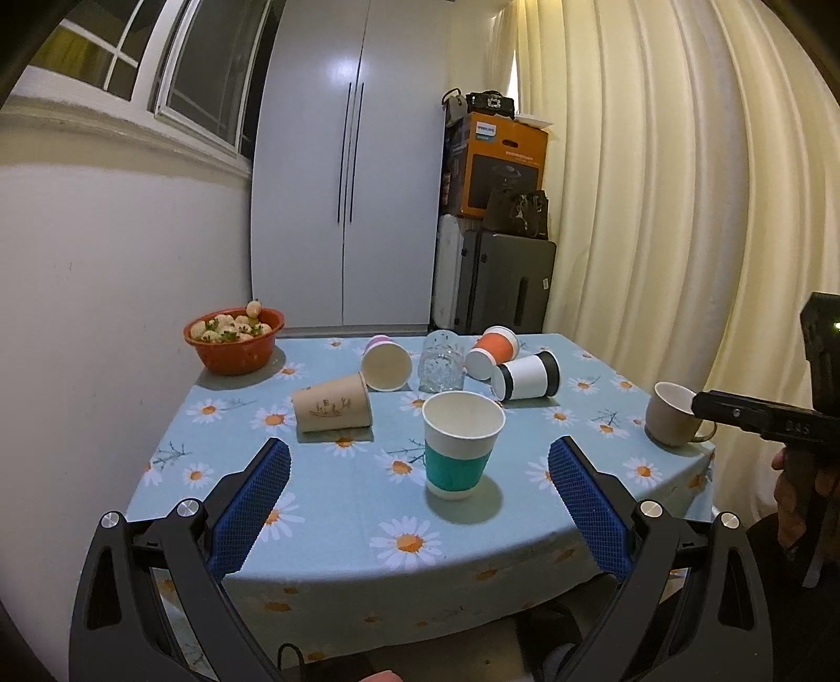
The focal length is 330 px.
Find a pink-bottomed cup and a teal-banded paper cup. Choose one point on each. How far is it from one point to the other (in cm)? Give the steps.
Pink-bottomed cup: at (387, 362), depth: about 46.9 cm
Teal-banded paper cup: at (461, 444), depth: about 25.5 cm
Offset across the image: about 10.0 cm
Depth offset = 46.9 - 25.5 = 21.4 cm
Total distance = sqrt(offset across the image^2 + depth offset^2) = sqrt(10.0^2 + 21.4^2) = 23.6 cm
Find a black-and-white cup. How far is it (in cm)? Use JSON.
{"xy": [526, 376], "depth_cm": 45.4}
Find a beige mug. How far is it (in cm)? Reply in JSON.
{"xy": [675, 415], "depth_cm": 34.1}
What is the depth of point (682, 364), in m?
0.787
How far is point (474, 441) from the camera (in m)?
0.254
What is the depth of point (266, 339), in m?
0.468
